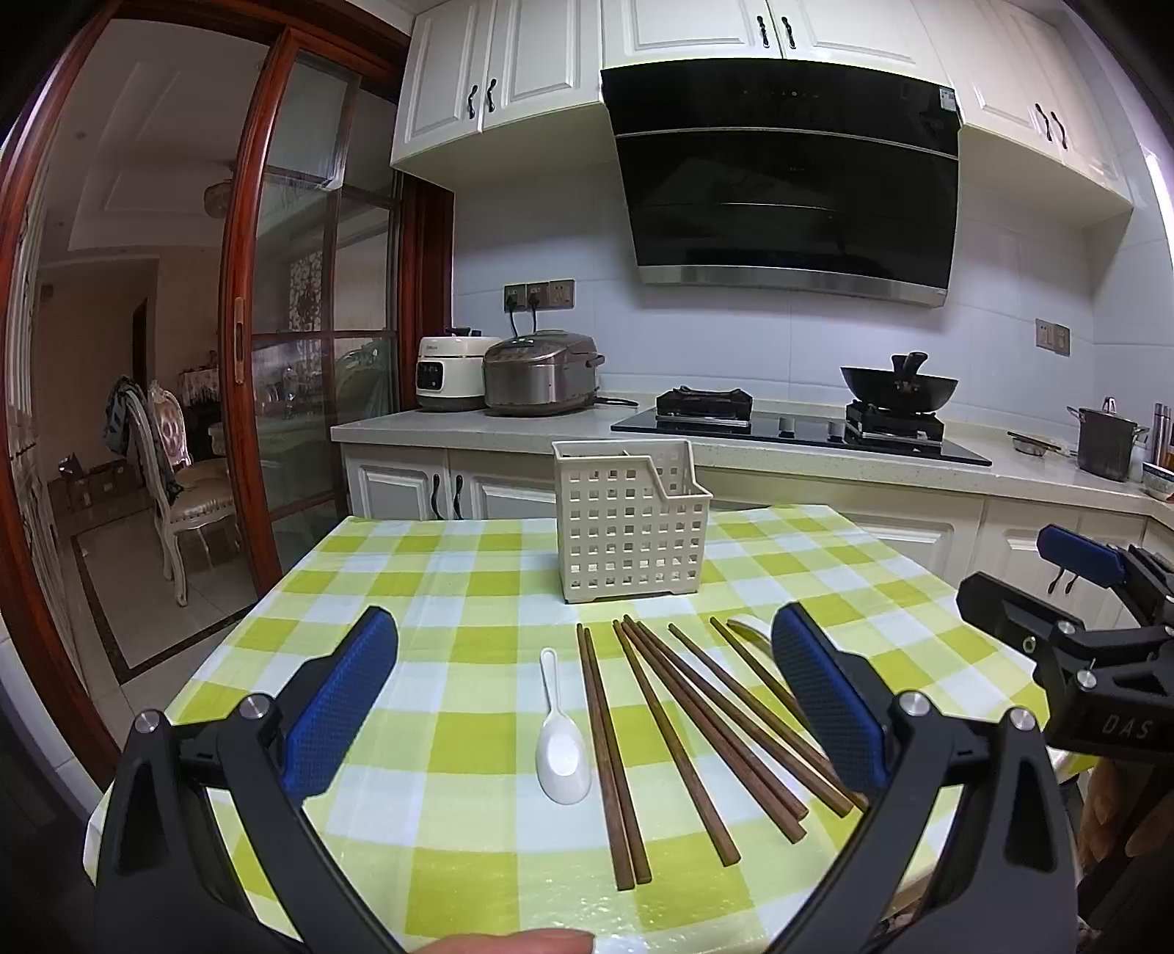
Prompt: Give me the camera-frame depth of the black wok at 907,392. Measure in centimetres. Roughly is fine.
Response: 76 centimetres

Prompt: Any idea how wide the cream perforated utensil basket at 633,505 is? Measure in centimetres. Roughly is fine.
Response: 15 centimetres

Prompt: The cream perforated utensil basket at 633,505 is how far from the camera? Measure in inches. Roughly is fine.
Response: 16 inches

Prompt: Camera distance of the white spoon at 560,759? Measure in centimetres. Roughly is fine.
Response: 23 centimetres

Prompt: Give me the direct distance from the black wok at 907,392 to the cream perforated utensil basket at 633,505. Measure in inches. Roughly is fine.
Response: 29 inches

